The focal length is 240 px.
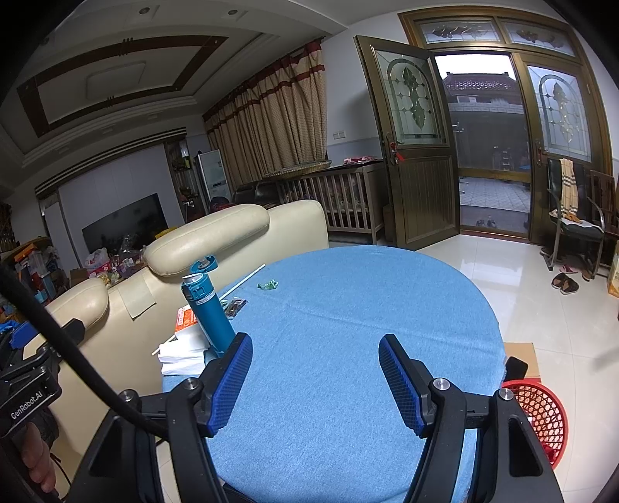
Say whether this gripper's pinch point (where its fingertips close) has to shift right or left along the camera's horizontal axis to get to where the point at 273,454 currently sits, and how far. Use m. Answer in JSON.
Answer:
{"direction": "left", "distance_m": 0.060}

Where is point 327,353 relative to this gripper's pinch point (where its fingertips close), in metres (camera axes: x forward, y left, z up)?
(0.346, -0.032, -0.128)

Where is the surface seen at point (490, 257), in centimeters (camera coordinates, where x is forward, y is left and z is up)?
(173.4, -162.8, 14.1)

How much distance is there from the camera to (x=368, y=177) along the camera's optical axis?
6.787 feet

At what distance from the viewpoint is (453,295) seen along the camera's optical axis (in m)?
0.541

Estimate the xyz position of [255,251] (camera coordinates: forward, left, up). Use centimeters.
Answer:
(95.0, 23.0, 8.9)

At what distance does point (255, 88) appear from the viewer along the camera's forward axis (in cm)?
287.4

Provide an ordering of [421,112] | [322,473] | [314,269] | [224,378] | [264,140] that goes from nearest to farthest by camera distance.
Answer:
[224,378] < [322,473] < [314,269] < [421,112] < [264,140]

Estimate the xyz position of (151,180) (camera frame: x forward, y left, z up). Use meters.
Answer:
(3.425, 2.961, 1.702)

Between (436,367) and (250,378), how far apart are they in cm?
36.6

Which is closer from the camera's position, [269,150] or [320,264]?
[320,264]

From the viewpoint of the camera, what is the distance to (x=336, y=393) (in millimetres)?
381

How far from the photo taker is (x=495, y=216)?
215.0 cm

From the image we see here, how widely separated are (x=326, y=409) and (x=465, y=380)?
0.824 ft

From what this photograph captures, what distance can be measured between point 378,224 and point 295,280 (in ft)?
5.810

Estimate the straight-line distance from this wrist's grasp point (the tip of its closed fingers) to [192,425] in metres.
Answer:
0.083

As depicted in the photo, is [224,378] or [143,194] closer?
[224,378]

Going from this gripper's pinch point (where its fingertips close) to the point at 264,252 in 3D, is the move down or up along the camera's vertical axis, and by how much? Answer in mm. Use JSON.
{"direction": "up", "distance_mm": 123}

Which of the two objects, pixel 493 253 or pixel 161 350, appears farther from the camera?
pixel 493 253

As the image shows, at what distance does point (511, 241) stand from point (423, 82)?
6.105 feet

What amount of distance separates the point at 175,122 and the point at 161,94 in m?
0.960

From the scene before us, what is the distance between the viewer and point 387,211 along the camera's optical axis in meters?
2.236

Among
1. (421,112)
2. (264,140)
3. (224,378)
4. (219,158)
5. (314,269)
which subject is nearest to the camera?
(224,378)

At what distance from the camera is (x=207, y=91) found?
9.886ft

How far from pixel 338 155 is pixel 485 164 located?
5.996ft

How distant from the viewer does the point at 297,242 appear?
1.107m

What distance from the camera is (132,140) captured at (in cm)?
294.0
